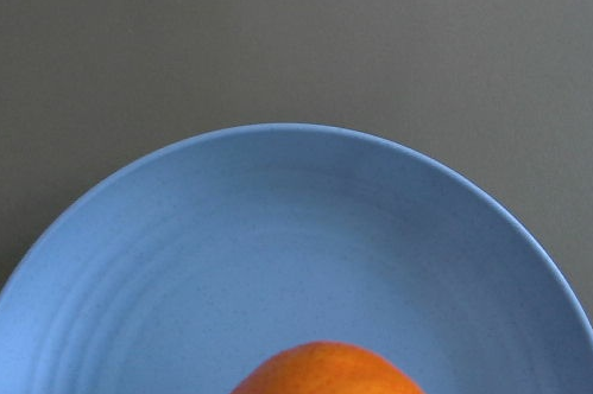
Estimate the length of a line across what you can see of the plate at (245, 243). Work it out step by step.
Physical size: about 19.3 cm
Opposite edges: (4, 288), (569, 288)
Size in pixels = 569 - 4 = 565 px
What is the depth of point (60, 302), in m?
0.199
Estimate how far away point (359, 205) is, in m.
0.213
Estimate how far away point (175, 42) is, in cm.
23.7
